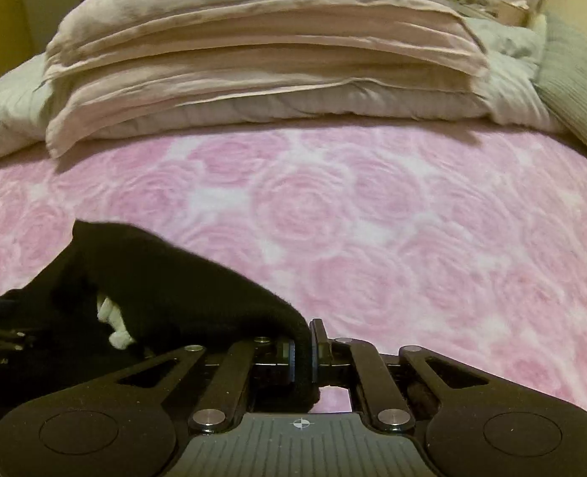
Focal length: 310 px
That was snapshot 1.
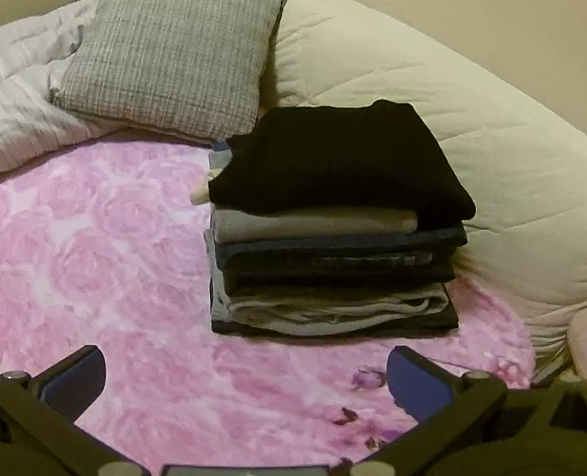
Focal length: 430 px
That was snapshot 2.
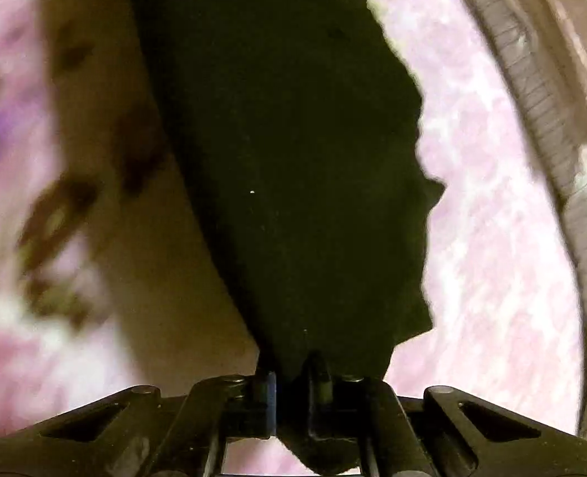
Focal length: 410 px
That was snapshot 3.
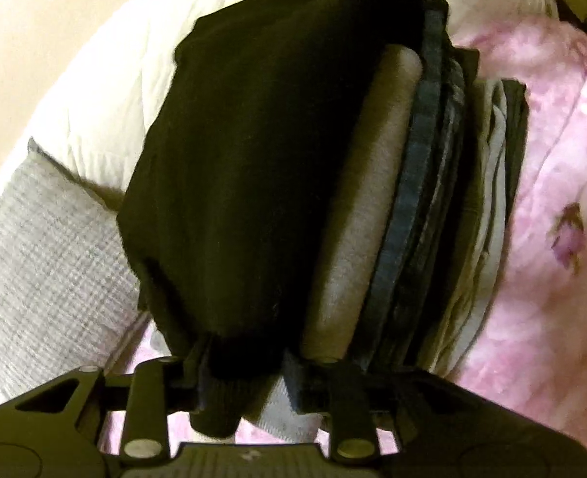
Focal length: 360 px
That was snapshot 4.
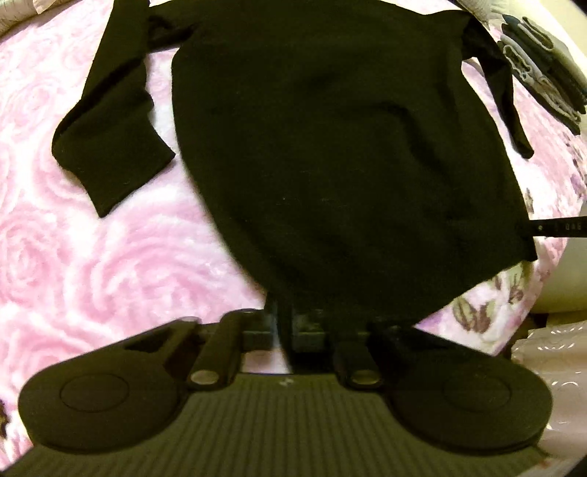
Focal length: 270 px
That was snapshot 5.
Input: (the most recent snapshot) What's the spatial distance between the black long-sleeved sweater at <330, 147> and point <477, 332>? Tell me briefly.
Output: It's about 20.7 centimetres.
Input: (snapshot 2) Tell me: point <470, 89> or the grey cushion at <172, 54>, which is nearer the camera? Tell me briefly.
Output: I'd say point <470, 89>.
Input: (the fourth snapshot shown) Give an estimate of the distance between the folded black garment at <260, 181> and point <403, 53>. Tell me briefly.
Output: 11.7 centimetres
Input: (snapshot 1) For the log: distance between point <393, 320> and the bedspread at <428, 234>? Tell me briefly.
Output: Roughly 12.7 centimetres in a straight line.
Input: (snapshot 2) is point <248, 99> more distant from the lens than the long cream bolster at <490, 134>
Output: Yes
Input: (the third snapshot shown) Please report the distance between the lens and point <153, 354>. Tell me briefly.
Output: Somewhere near 19.5 centimetres.
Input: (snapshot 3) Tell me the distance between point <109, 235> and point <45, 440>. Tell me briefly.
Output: Close to 14.6 centimetres.
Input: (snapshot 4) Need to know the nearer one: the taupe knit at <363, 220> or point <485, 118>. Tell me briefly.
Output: the taupe knit at <363, 220>
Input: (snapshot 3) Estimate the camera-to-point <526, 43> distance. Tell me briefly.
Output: Roughly 48.6 centimetres.
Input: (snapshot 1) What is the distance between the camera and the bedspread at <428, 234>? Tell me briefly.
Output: Maybe 35.1 centimetres.
